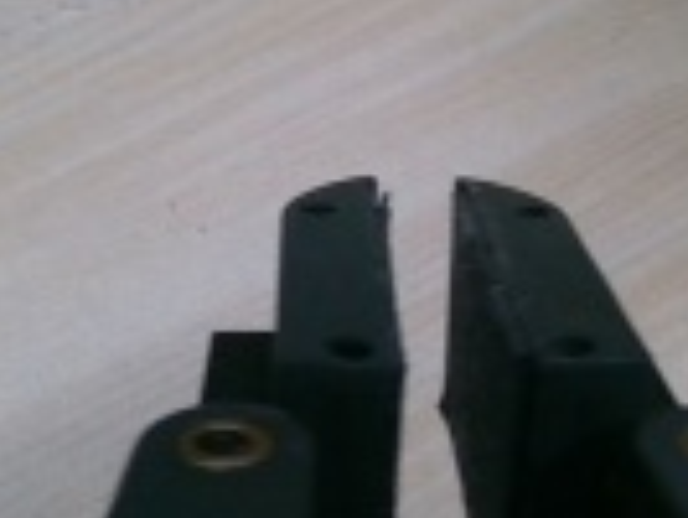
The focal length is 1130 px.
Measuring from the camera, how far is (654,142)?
20.9 centimetres

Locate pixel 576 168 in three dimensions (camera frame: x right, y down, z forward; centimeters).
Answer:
(4.2, -1.6, 20.2)

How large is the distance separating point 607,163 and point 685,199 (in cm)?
1.5

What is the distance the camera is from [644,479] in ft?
0.246

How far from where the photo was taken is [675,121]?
0.213 metres

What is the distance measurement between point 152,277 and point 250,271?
0.051ft

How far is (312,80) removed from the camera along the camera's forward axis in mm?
203

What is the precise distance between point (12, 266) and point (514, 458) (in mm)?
110

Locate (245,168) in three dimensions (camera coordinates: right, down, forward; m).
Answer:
(-0.017, -0.015, 0.190)

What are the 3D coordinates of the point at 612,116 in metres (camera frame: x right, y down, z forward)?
(0.050, -0.027, 0.210)

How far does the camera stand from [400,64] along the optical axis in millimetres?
208

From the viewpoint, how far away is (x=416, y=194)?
7.61 inches

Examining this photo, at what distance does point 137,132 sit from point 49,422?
54mm

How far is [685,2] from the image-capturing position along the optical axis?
230 mm

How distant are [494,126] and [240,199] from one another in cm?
5.0

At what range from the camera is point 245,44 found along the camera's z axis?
20.5 cm

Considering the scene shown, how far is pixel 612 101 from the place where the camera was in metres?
0.213
